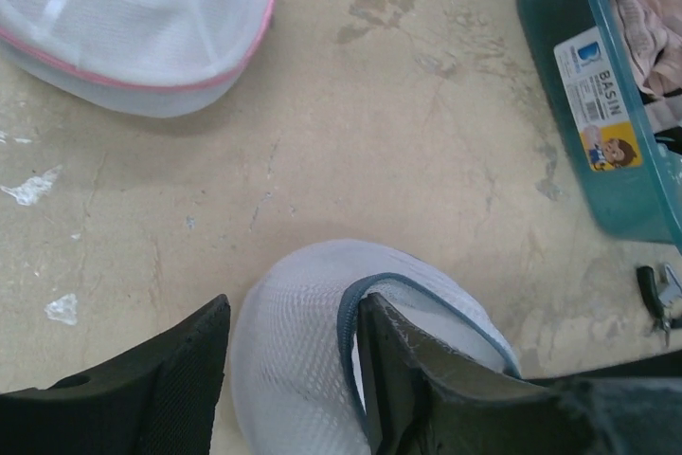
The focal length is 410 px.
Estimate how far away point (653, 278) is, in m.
0.439
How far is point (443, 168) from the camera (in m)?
0.347
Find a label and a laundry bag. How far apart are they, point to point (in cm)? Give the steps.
Label: at (594, 97), depth: about 36.0 cm
Laundry bag: at (145, 56), depth: about 17.1 cm
Gap in the image plane: about 32.2 cm
Depth gap = 36.0 - 17.1 = 18.9 cm
Distance = sqrt(gap in the image plane^2 + depth gap^2) = sqrt(32.2^2 + 18.9^2) = 37.3 cm
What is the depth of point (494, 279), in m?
0.361
